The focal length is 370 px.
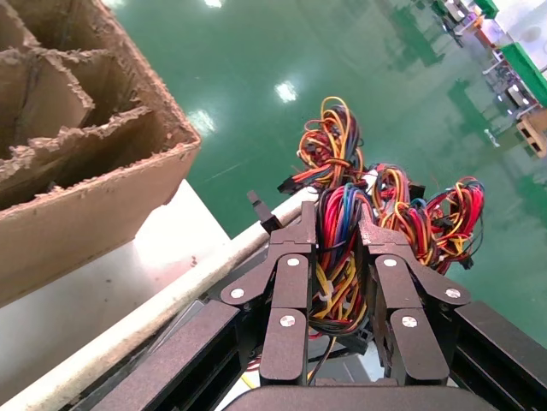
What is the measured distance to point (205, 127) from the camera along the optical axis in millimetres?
1748

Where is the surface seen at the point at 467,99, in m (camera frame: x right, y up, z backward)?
(2.037, 1.109, -3.722)

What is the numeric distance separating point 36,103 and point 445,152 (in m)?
3.021

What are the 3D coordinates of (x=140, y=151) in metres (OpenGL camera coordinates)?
(-0.166, 0.068, -0.491)

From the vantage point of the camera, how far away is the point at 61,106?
0.421 m

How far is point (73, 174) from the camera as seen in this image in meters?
0.466

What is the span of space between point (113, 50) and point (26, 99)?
11.0 centimetres

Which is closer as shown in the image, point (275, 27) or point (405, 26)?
point (275, 27)

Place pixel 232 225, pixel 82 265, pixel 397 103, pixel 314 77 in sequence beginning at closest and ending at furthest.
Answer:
pixel 82 265 < pixel 232 225 < pixel 314 77 < pixel 397 103

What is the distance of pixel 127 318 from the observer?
13.25 inches

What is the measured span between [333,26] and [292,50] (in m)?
0.685

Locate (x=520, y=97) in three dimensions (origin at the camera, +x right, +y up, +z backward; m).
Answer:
(2.998, 1.316, -4.232)

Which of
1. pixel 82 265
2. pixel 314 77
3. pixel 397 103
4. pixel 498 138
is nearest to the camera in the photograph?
pixel 82 265

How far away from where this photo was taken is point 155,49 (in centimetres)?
180.9

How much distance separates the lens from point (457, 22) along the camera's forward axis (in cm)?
449.9

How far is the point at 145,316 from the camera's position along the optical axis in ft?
1.116

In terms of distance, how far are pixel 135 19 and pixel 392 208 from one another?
6.113 feet

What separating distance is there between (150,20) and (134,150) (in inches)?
65.16

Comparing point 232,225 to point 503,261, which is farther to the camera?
point 503,261

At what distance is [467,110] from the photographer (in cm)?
356.4

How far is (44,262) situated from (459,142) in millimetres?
3381

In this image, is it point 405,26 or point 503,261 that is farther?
point 405,26

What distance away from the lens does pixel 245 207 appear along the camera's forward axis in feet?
5.431
